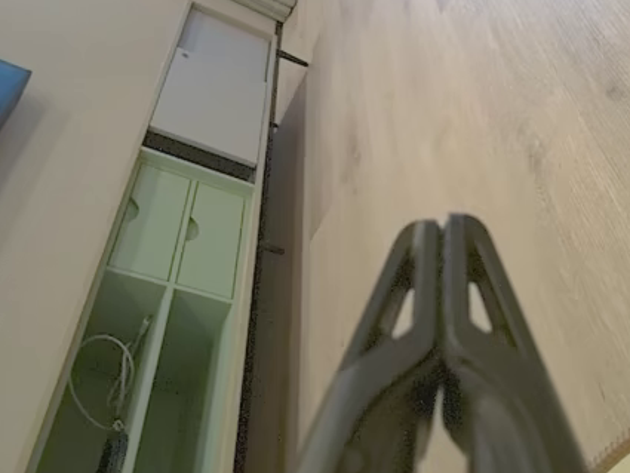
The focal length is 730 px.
Q: What depth would a depth sensor at the camera report for point (x=344, y=285)?
A: 1.72 metres.
Q: What is the distance between the camera and point (x=21, y=40)?
A: 3.01 metres.
Q: What's the distance from my viewpoint to point (x=208, y=303)?
A: 1.83 metres.
